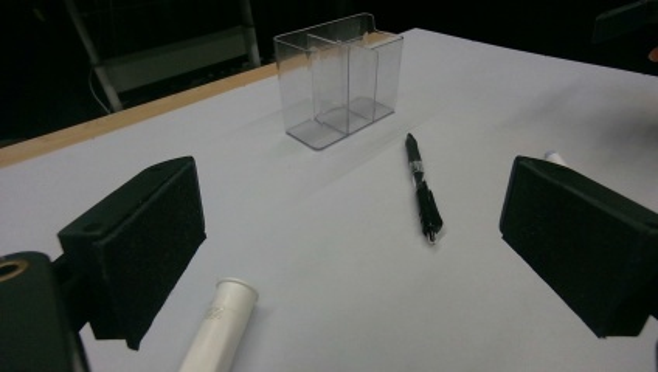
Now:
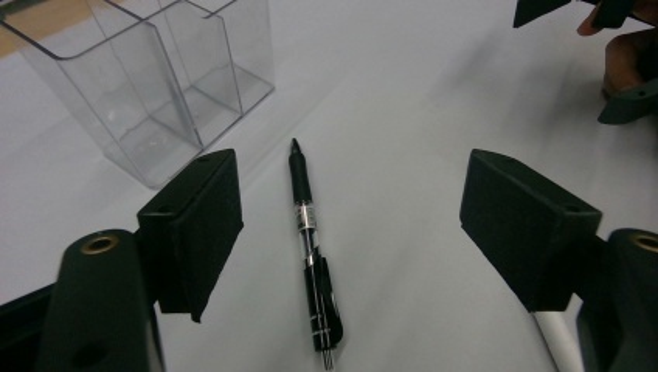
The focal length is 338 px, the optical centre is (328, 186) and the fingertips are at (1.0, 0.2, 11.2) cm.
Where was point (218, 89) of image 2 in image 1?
[359, 108]
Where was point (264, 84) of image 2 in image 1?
[387, 109]
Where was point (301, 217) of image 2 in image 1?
[414, 166]
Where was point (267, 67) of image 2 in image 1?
[392, 96]
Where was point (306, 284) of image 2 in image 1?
[417, 198]
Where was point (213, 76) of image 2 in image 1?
[358, 101]
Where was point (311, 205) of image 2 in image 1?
[420, 162]
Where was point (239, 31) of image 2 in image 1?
[384, 64]
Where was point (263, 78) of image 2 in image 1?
[387, 105]
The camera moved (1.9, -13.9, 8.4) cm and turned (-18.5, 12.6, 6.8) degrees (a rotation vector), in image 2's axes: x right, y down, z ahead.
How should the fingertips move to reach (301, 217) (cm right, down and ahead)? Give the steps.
In image 1: (414, 166)
Lens distortion: small
With the camera's turn undone = (414, 166) rotated by (18.5, -12.6, -6.8) degrees = (331, 46)
Shift in y = 46 - 217 = -171 px
Pixels from centre = 46 - 186 = -140 px
Depth = (focal length * move down - pixels from centre * move ahead) / shift = (338 * (-13.9) - (-140) * 8.4) / (-171) = (-4698.2 - (-1176)) / (-171) = -3522.2 / (-171) = 20.6 cm
Right of the camera = (x - centre x) * depth / focal length = (301 - 328) * 20.6 / 338 = -1.6 cm
Down from the camera = (y - centre y) * depth / focal length = (217 - 186) * 20.6 / 338 = 1.9 cm
From the fingertips = (right, down, depth) - fingertips = (-1.6, 1.9, 20.6) - (1.0, 0.2, 11.2) = (-2.6, 1.7, 9.4) cm
Between the fingers? no
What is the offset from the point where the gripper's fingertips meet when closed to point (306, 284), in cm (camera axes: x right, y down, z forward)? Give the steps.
In image 1: (417, 198)
Lens distortion: small
With the camera's turn undone = (417, 198) rotated by (18.5, -12.6, -6.8) degrees = (337, 81)
Shift in y = 81 - 284 = -203 px
Pixels from centre = 81 - 186 = -105 px
Depth = (focal length * move down - pixels from centre * move ahead) / shift = (338 * (-13.9) - (-105) * 8.4) / (-203) = (-4698.2 - (-882)) / (-203) = -3816.2 / (-203) = 18.8 cm
Right of the camera = (x - centre x) * depth / focal length = (306 - 328) * 18.8 / 338 = -1.2 cm
Down from the camera = (y - centre y) * depth / focal length = (284 - 186) * 18.8 / 338 = 5.5 cm
From the fingertips = (right, down, depth) - fingertips = (-1.2, 5.5, 18.8) - (1.0, 0.2, 11.2) = (-2.2, 5.3, 7.6) cm
Between the fingers? no
